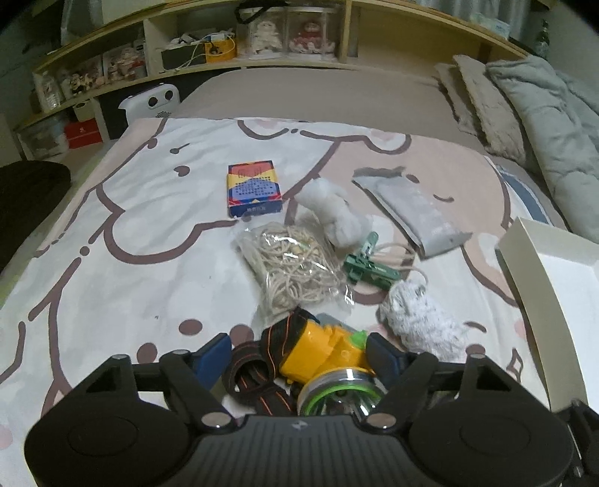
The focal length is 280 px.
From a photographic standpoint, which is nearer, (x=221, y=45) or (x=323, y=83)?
(x=323, y=83)

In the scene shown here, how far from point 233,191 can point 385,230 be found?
177 millimetres

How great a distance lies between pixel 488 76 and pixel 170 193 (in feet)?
2.81

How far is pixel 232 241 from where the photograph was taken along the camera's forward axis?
277 millimetres

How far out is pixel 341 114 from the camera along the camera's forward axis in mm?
517

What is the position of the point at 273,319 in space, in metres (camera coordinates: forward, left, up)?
(0.225, 0.021, -0.037)

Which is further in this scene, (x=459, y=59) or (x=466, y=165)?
(x=459, y=59)

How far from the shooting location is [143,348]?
7.81 inches

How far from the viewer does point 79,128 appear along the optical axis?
868 millimetres

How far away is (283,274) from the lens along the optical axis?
0.22 m

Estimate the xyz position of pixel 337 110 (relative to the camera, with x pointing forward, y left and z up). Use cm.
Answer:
(53.0, -8.4, 35.5)

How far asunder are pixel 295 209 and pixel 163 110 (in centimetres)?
80.5

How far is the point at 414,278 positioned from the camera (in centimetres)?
26.4

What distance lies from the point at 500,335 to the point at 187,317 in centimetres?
29.9

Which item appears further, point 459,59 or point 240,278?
point 459,59

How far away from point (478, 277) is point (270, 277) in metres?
0.23

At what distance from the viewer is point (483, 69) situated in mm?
510

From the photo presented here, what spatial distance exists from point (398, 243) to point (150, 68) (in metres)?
1.07

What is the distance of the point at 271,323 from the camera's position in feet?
0.73

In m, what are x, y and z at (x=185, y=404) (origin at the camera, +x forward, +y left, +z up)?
(0.067, 0.031, -0.036)

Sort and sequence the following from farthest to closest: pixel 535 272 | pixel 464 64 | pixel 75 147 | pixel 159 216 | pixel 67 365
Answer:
1. pixel 75 147
2. pixel 464 64
3. pixel 159 216
4. pixel 535 272
5. pixel 67 365

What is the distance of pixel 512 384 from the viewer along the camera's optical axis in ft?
0.21

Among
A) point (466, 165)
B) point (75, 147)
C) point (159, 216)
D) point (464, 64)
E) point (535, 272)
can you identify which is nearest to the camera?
point (535, 272)
